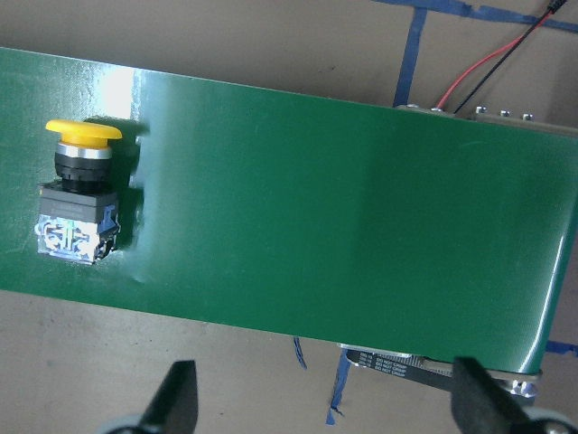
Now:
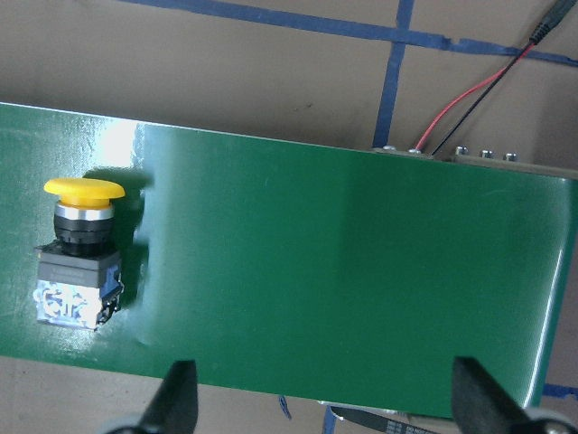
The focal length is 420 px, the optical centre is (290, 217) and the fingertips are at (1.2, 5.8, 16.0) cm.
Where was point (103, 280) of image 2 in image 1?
[101, 217]
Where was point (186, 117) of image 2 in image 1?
[205, 73]
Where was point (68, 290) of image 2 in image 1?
[68, 225]
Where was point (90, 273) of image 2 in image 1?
[89, 209]
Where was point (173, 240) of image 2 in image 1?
[167, 184]
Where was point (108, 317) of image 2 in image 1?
[105, 255]
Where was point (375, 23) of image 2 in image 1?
out of view
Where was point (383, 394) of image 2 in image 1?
[394, 337]
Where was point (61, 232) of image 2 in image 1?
[62, 169]
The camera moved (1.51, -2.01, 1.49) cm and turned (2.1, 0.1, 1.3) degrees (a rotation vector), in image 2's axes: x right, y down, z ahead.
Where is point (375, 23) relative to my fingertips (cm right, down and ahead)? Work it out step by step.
Match in image 1: out of view, so can't triangulate
Depth: about 29.7 cm
Right of the camera = (x - centre x) * depth / focal length = (375 - 290) * 29.7 / 420 = 6.0 cm
Down from the camera = (y - centre y) * depth / focal length = (23 - 217) * 29.7 / 420 = -13.7 cm
From the fingertips = (right, down, depth) - fingertips = (6.0, -13.7, 29.7) - (1.2, 5.8, 16.0) = (4.8, -19.5, 13.7) cm
Between the fingers? no
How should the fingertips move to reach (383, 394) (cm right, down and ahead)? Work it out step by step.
Match in image 1: (394, 337)
Lens distortion: small
Corrected for the turn = (394, 337) rotated by (-2.1, -0.1, -1.3) degrees = (397, 351)
Disparity in y = 351 - 394 = -43 px
Pixels from centre = 351 - 217 = 134 px
Depth = (focal length * move down - pixels from centre * move ahead) / disparity = (420 * (-2.01) - 134 * 1.49) / (-43) = (-844.2 - 199.66) / (-43) = -1043.86 / (-43) = 24.3 cm
Right of the camera = (x - centre x) * depth / focal length = (383 - 290) * 24.3 / 420 = 5.4 cm
Down from the camera = (y - centre y) * depth / focal length = (394 - 217) * 24.3 / 420 = 10.2 cm
From the fingertips = (right, down, depth) - fingertips = (5.4, 10.2, 24.3) - (1.2, 5.8, 16.0) = (4.2, 4.4, 8.3) cm
Between the fingers? no
